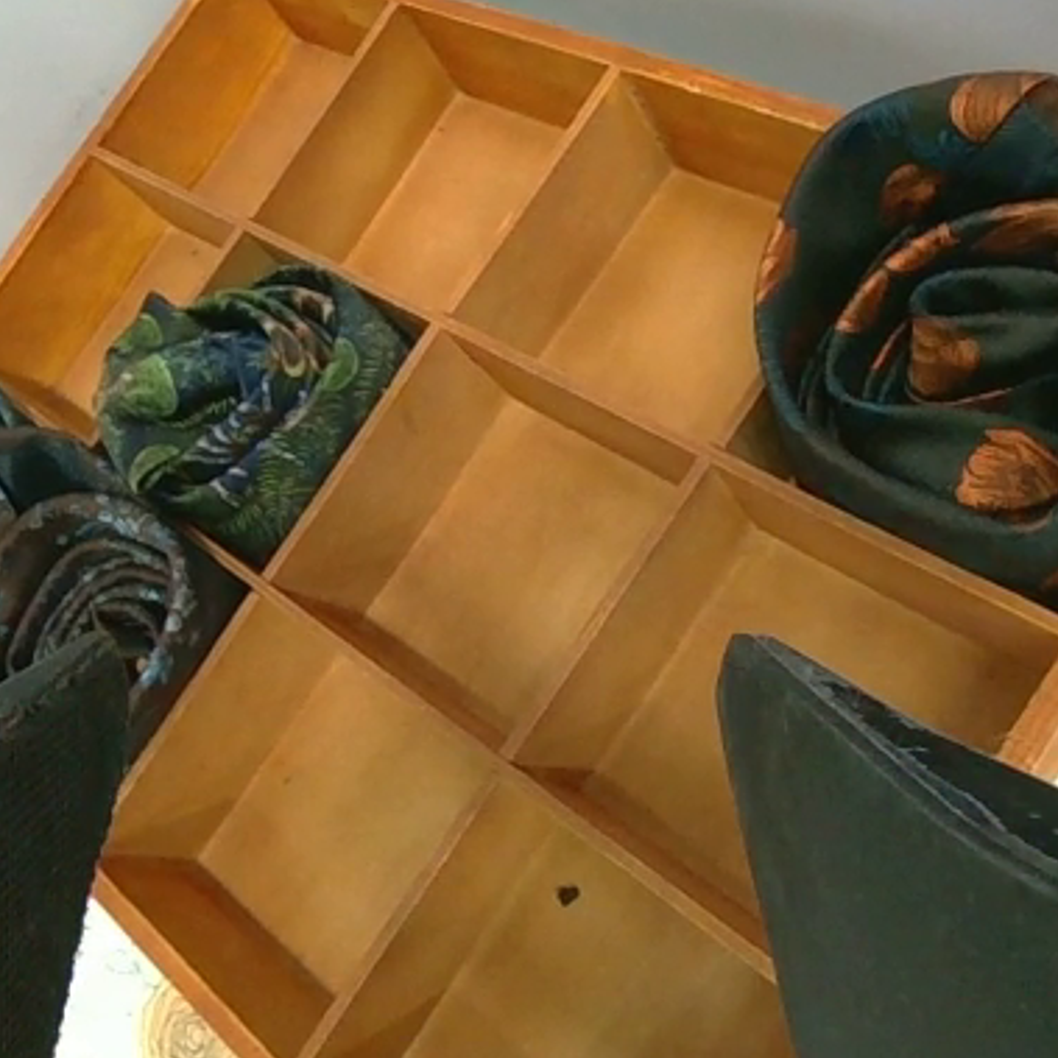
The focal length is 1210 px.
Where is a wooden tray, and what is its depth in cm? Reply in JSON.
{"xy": [515, 950], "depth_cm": 29.6}
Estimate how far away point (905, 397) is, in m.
0.261
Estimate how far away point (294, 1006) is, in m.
0.297
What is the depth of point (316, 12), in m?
0.410
